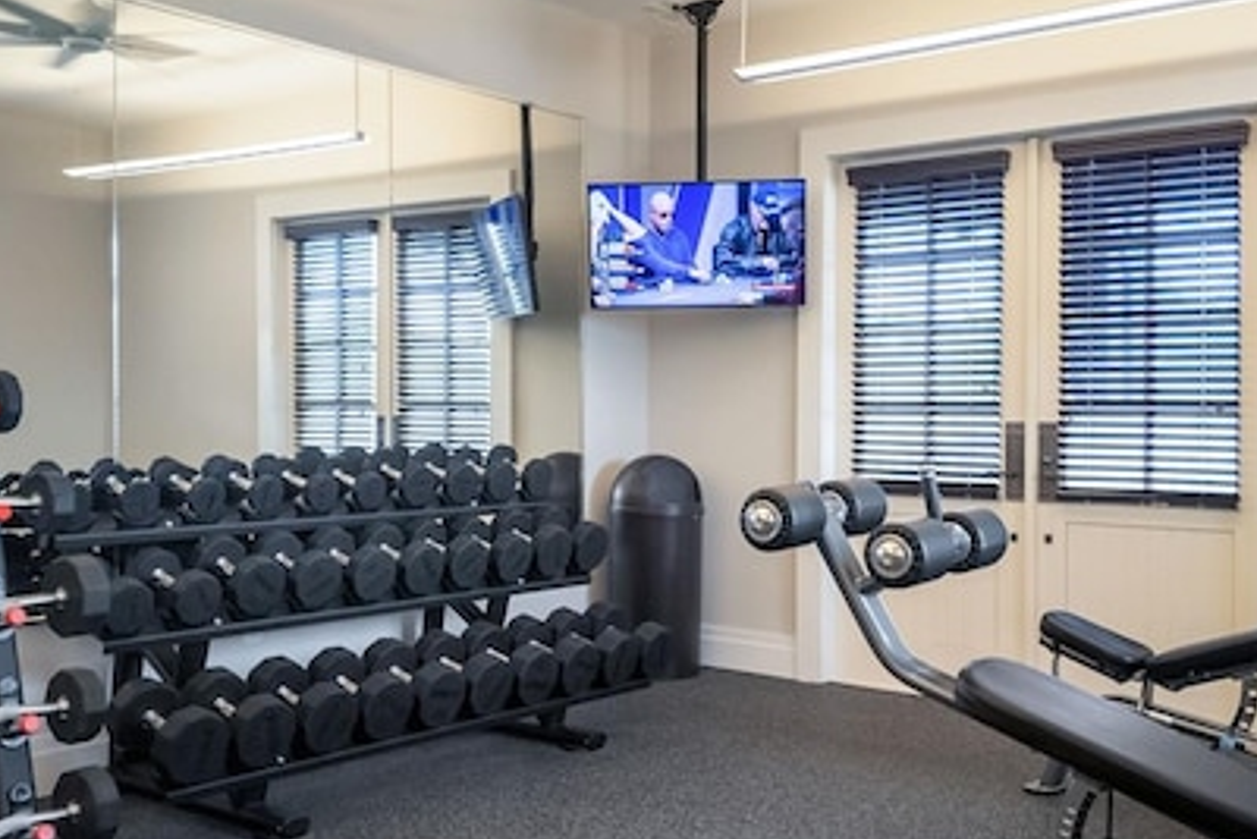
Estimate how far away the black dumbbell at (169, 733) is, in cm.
345.9
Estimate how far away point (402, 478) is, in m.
4.47
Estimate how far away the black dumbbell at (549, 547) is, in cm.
468.0
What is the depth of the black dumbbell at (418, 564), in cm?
426.6
